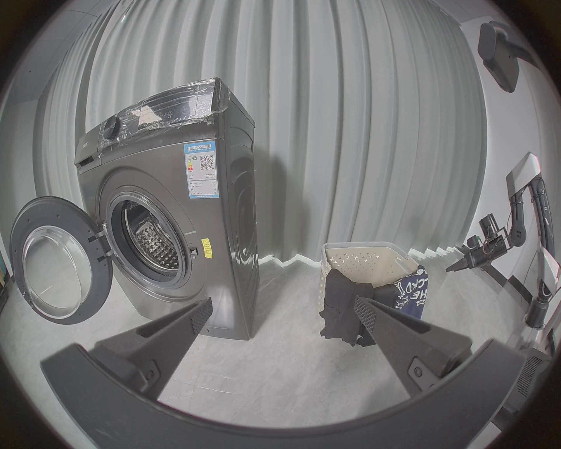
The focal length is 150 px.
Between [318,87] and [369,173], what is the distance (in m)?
0.60

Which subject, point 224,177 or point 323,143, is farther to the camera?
point 323,143

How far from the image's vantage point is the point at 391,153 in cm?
75.2

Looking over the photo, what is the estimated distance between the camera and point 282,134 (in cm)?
73.1

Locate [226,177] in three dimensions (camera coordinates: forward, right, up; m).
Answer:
(0.299, -0.111, 0.098)

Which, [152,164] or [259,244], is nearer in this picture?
[152,164]

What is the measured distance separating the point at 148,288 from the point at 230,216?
1.525 ft

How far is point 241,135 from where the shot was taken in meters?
0.39

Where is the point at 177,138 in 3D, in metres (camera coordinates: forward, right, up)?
(0.238, -0.202, 0.168)

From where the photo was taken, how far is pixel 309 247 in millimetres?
1042

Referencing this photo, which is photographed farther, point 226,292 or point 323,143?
point 323,143

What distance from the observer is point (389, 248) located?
24.39 inches

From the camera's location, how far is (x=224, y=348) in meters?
0.50

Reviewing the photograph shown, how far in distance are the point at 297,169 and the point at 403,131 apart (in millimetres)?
771

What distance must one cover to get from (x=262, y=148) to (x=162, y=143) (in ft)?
2.03

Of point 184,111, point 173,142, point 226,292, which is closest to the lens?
point 184,111

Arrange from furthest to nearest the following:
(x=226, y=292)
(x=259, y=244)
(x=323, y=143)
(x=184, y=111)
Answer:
(x=259, y=244) → (x=323, y=143) → (x=226, y=292) → (x=184, y=111)

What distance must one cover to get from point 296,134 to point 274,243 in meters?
0.69

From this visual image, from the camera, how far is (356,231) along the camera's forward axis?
1021mm

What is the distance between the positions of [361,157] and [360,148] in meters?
0.05

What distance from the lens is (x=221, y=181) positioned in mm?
281

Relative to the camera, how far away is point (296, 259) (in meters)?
1.10

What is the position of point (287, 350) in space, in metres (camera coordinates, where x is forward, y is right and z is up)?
(0.510, 0.031, -0.516)
